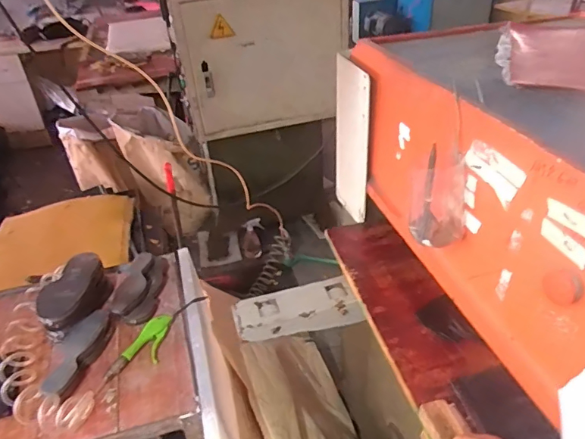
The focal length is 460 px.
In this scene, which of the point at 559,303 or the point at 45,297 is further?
the point at 45,297

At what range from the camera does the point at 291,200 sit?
7.389ft

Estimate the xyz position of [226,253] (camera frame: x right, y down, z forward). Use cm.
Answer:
(-33.7, 17.7, 237.8)

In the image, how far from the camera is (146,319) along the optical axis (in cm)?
107.0

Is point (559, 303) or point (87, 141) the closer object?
point (559, 303)

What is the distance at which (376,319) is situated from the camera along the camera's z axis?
74.2 centimetres

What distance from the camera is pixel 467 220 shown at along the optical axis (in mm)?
618

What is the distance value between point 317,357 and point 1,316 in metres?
0.93

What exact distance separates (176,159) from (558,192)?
210.2 centimetres

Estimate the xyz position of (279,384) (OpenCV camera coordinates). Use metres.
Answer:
(-0.031, 0.414, 1.161)

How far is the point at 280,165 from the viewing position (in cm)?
199.3

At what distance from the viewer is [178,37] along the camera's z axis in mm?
1502

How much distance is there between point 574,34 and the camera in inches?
29.65

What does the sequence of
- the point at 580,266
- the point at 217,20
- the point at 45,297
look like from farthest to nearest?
1. the point at 217,20
2. the point at 45,297
3. the point at 580,266

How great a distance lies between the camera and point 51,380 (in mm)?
898

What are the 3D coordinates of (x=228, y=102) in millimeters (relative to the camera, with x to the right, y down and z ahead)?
(-231, -422, 1665)

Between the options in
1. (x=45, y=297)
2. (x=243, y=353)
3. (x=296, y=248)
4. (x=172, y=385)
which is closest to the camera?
(x=172, y=385)

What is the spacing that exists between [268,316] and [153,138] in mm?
1709

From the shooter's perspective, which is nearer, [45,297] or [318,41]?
[45,297]

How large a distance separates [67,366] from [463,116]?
32.81 inches

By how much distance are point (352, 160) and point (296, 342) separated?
2.496 ft

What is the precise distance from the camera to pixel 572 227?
45.0 cm

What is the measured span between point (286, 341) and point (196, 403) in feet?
1.96
